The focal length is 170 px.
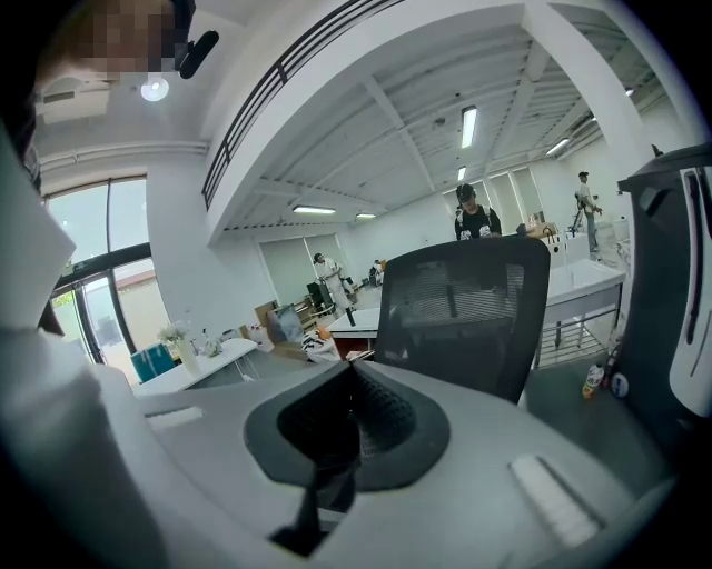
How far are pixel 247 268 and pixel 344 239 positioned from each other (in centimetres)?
343.9

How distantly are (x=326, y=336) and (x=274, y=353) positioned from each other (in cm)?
139.9

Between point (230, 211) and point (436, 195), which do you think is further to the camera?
point (436, 195)

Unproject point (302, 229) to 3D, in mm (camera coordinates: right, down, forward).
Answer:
(-1559, -1638, 5083)

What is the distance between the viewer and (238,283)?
3.455 meters

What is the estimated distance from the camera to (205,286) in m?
2.892

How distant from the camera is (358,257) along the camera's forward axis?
6258 mm

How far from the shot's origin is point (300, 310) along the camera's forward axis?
4.407 m

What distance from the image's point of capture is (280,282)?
4336mm

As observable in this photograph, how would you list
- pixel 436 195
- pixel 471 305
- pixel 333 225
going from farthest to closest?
pixel 333 225, pixel 436 195, pixel 471 305

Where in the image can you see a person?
(478, 215)

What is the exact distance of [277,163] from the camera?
6.365 ft

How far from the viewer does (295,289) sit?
465.2 cm

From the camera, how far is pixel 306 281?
16.409ft

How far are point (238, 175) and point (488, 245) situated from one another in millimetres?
2537

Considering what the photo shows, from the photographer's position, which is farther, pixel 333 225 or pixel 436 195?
pixel 333 225

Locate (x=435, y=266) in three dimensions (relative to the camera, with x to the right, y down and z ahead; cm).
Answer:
(18.8, -3.4, 35.2)

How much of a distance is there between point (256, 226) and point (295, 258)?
1.427m
